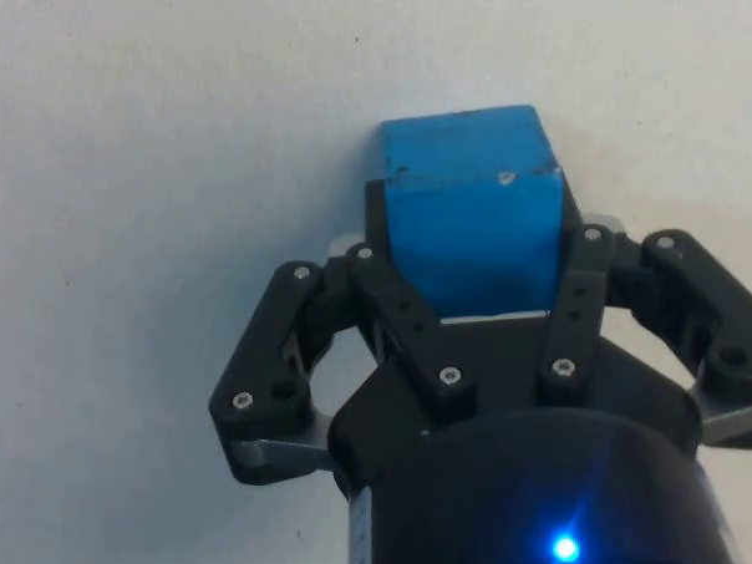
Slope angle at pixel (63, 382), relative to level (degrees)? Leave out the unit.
0
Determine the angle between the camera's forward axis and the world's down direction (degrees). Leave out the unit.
36
